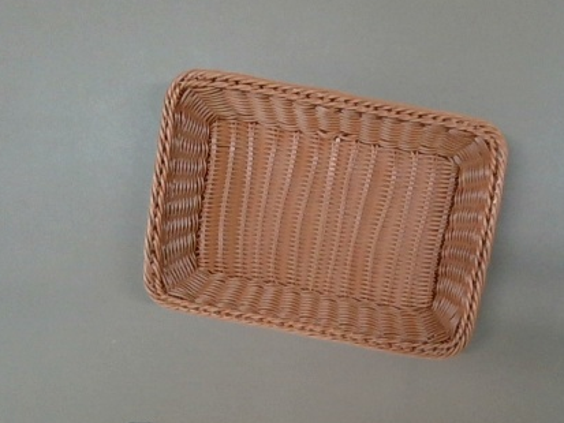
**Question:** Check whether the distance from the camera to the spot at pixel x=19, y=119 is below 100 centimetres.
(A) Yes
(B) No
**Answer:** A

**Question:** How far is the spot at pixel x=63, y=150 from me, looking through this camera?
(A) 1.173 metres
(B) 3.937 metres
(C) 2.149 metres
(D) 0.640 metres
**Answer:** D

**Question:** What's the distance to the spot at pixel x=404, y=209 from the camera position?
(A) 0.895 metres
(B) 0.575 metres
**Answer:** B

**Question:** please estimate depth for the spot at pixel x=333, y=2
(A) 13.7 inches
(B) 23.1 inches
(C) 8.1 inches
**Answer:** B

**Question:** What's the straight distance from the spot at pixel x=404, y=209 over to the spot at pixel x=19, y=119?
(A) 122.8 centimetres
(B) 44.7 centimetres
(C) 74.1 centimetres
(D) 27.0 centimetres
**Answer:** B

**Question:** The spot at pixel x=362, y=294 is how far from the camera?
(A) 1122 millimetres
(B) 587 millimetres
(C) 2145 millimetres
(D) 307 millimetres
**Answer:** B

